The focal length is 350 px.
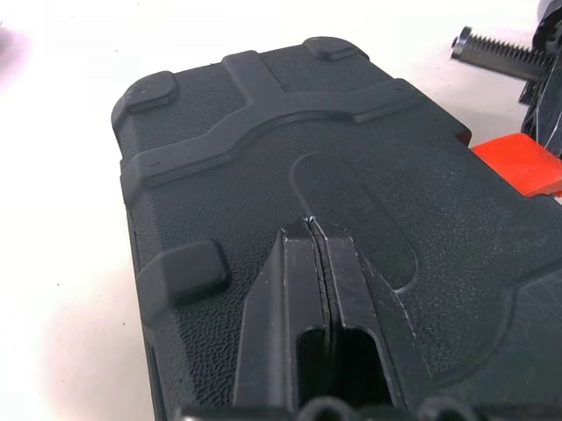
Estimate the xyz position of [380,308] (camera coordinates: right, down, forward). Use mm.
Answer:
(18, 17, 63)

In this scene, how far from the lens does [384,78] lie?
17.4cm

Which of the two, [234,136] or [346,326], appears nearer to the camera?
[346,326]

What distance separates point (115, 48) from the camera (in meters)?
0.31

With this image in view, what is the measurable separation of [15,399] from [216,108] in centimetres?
14.1

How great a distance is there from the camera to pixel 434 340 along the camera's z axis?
0.09m

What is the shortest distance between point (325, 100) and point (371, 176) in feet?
0.17

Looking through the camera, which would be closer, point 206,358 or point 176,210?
point 206,358

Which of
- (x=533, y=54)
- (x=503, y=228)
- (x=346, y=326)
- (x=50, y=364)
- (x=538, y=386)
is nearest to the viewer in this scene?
(x=346, y=326)

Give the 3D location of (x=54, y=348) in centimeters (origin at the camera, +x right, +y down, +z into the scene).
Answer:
(-9.3, 5.6, 14.1)

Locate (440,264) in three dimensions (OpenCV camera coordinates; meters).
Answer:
(0.047, 0.015, 0.103)

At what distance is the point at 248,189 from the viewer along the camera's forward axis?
0.411ft

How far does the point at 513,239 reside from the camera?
0.352ft

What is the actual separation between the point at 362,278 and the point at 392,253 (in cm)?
4.0

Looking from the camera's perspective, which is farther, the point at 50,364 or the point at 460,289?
the point at 50,364

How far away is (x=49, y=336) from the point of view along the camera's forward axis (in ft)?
0.47

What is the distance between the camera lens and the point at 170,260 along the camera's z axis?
0.11 m

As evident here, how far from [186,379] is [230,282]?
0.03 m

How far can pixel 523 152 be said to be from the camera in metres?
0.14

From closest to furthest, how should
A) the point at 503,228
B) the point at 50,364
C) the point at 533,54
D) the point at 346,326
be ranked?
the point at 346,326
the point at 503,228
the point at 50,364
the point at 533,54

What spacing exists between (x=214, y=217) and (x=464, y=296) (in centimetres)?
8.0

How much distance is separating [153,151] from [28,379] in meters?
0.10

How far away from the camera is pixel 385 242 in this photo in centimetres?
10.6
